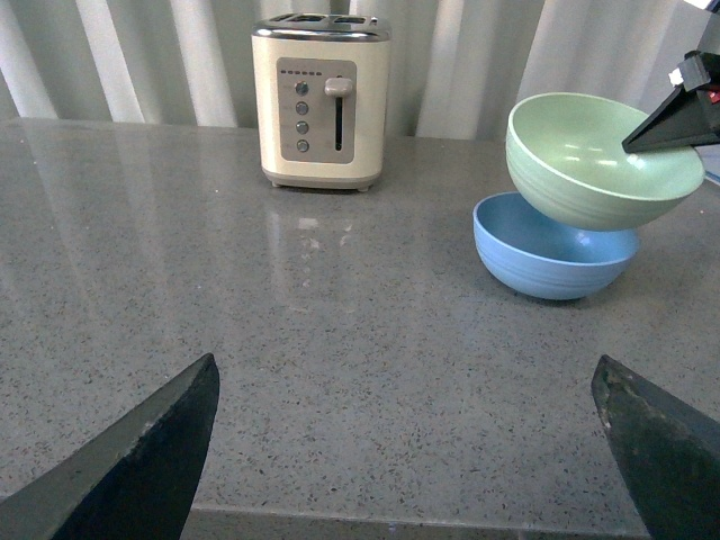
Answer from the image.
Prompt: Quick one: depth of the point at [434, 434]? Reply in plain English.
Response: The point at [434, 434] sits about 0.26 meters away.

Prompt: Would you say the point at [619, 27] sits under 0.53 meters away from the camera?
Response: No

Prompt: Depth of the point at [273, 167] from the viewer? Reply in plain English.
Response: It's about 0.53 meters away.

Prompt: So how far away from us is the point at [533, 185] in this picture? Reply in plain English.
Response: It's roughly 0.33 meters from the lens.

